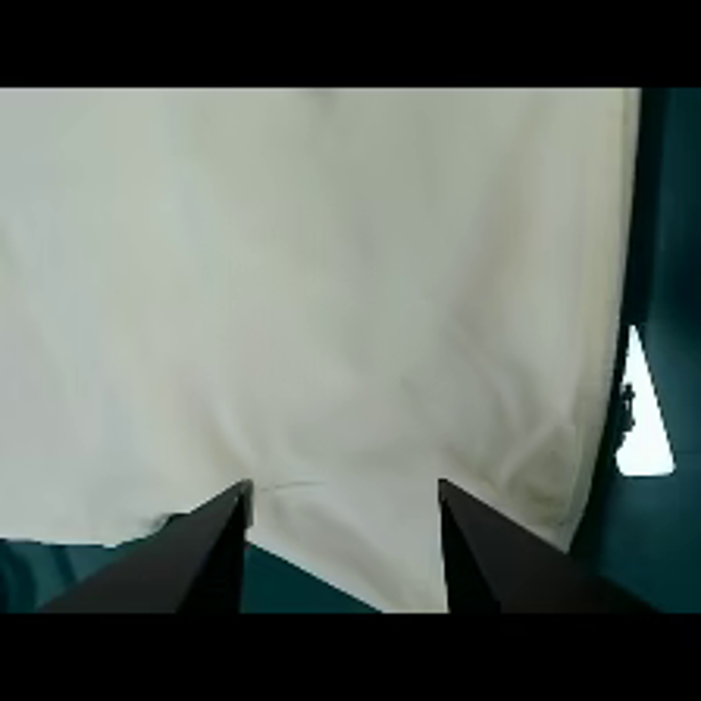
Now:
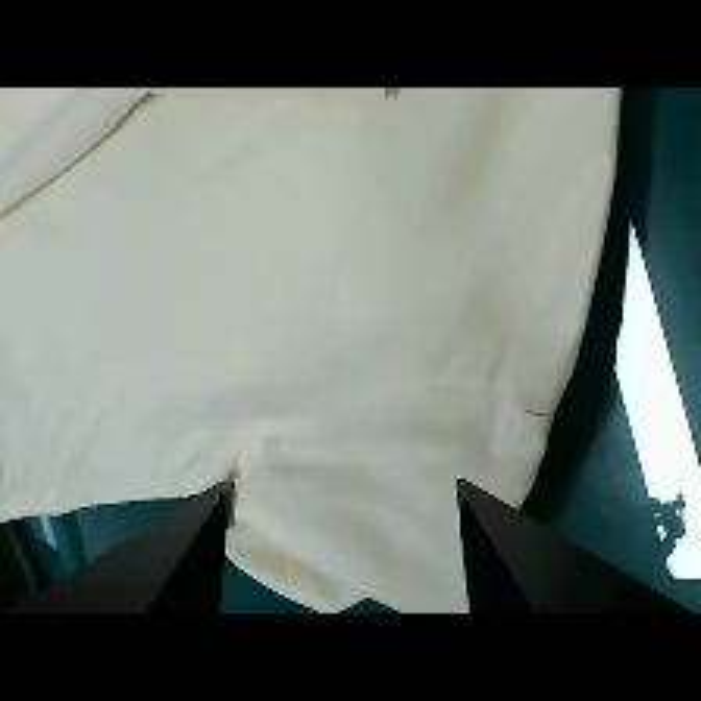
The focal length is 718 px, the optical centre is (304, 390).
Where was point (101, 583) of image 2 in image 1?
on the gripper
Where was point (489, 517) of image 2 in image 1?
on the gripper
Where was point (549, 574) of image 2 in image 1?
on the gripper
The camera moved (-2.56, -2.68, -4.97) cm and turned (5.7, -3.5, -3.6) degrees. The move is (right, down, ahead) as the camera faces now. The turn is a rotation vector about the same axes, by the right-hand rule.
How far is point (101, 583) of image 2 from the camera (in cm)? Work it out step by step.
Match in image 1: it moves with the camera, so can't triangulate
Estimated depth ≈ 11.5 cm
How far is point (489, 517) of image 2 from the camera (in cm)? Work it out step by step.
Match in image 1: it moves with the camera, so can't triangulate
Estimated depth ≈ 14.1 cm
